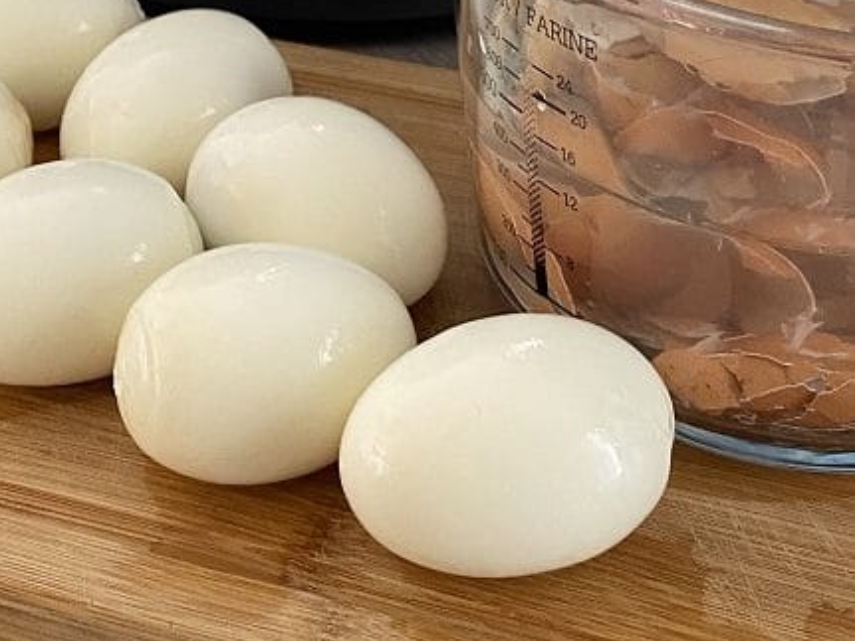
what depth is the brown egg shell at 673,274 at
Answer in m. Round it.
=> 0.44 meters
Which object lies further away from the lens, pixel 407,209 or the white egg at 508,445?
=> Pixel 407,209
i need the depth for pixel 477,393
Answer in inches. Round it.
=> 16 inches
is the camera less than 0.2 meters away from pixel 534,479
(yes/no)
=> No
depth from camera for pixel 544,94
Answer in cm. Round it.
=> 45 centimeters
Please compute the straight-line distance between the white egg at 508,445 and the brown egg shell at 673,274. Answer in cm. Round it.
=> 5 centimeters
